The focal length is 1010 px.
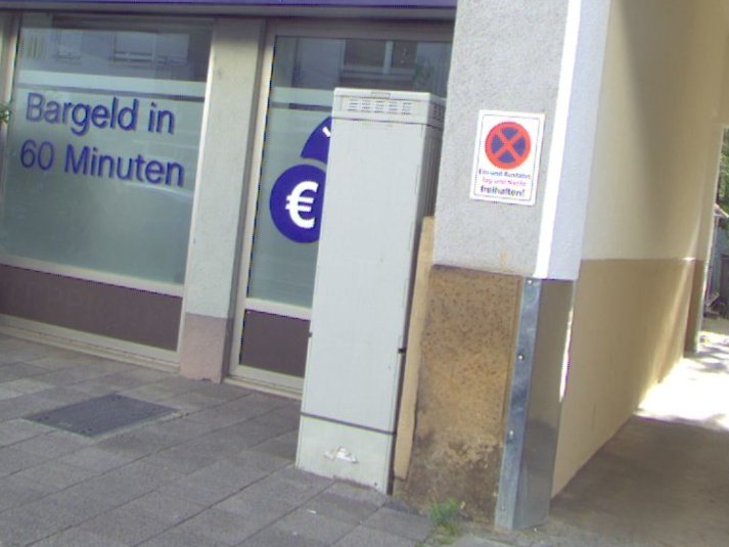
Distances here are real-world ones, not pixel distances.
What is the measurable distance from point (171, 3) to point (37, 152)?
204cm

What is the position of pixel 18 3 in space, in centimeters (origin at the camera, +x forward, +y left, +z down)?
(710, 254, -191)

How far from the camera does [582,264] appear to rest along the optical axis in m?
4.99

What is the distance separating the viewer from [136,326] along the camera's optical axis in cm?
721

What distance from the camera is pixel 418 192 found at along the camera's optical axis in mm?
4912

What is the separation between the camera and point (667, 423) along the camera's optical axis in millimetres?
8241

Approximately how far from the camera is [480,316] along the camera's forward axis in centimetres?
475

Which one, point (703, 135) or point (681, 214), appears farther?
point (703, 135)

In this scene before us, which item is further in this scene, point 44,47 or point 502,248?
point 44,47

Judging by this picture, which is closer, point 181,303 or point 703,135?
point 181,303

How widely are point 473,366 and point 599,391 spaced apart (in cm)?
203

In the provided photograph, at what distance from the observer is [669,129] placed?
27.8ft

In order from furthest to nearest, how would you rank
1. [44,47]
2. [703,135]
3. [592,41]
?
1. [703,135]
2. [44,47]
3. [592,41]

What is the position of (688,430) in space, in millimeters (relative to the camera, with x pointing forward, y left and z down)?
(8065, -2413, 1133)

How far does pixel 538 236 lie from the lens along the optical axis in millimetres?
4676

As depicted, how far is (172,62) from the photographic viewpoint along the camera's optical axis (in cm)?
1018

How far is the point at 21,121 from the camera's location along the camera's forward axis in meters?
7.79

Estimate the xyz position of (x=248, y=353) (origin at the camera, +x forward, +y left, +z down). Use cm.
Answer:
(687, 80, 52)

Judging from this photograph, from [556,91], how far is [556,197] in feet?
1.50

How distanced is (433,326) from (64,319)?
144 inches

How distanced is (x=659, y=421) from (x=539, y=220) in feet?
13.4

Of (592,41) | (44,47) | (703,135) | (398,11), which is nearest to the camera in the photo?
(592,41)

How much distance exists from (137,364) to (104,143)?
1.60 m
